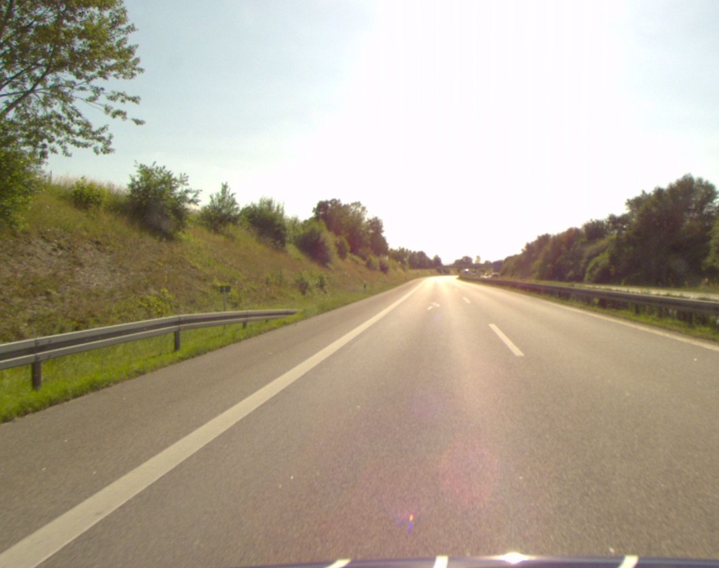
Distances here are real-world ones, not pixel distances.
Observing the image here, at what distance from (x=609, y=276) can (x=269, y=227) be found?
149 feet

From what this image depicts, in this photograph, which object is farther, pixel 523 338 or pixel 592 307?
pixel 592 307

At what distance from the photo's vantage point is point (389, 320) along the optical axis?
761 inches

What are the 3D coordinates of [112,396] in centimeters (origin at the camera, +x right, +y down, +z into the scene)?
(-343, 161, 867)

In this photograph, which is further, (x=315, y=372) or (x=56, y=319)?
(x=56, y=319)

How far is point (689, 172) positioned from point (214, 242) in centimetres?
4989

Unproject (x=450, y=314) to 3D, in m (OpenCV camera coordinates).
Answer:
(3.59, 1.18, 21.02)

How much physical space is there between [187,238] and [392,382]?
2426 cm

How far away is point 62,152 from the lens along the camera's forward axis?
22692mm

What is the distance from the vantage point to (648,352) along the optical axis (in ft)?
33.8

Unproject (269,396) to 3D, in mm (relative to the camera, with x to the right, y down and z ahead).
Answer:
(-1203, 1606, 8280)

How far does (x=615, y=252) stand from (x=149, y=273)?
59953 mm

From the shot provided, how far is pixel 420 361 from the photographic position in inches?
405

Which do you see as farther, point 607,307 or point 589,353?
point 607,307

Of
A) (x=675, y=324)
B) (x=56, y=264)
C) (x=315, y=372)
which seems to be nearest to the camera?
(x=315, y=372)

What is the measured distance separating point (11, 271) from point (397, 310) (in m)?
13.4

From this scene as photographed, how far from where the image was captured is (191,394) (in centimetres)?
841

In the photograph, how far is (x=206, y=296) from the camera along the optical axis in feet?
77.6

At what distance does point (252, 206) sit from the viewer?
4758 centimetres

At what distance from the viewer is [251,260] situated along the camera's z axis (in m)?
36.4

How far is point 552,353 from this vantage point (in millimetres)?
10746

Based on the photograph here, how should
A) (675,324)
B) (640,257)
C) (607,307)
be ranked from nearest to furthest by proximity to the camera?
(675,324)
(607,307)
(640,257)

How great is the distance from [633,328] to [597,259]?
6446cm
